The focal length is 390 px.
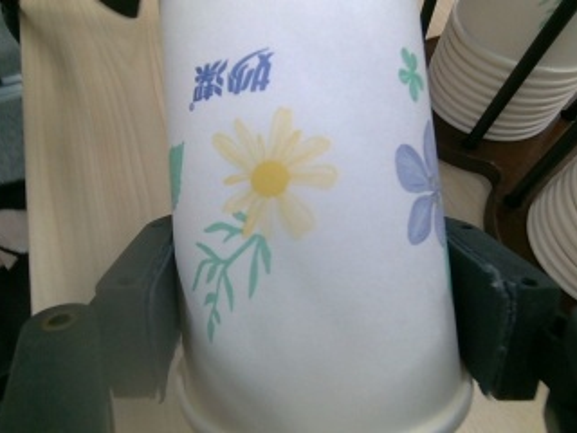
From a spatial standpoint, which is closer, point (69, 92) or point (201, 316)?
point (201, 316)

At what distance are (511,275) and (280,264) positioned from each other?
4.1cm

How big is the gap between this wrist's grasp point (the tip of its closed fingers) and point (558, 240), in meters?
0.12

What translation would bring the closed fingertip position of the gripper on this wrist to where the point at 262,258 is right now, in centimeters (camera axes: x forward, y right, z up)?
(-4.8, -0.8, -0.1)

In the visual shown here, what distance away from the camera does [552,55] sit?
0.17m

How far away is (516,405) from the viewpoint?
0.523 ft

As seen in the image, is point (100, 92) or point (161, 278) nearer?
point (161, 278)

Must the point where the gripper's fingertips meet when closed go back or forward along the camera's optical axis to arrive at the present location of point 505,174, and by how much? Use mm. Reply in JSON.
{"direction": "forward", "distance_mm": 90}

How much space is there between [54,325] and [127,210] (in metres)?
0.15

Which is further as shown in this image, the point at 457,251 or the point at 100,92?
the point at 100,92

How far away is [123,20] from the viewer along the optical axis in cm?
27.5

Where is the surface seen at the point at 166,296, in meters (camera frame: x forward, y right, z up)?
(0.072, -0.023, -0.015)

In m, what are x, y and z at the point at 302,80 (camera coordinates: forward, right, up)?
(0.065, 0.002, 0.023)

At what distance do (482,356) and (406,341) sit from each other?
18 mm

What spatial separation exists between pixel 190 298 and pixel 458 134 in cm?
19.0

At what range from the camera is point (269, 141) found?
0.07m

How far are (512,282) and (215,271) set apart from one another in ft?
0.17

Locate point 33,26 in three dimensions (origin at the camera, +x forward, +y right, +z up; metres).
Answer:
(0.270, -0.183, 0.136)

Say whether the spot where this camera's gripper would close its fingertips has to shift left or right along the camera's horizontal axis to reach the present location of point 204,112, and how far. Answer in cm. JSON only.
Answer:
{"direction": "left", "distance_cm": 1.9}

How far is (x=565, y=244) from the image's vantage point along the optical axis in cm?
16.3

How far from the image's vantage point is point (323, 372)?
0.210ft

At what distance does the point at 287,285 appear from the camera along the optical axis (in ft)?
0.21

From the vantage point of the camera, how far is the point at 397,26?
0.231ft

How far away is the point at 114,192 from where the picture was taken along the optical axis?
0.20 metres
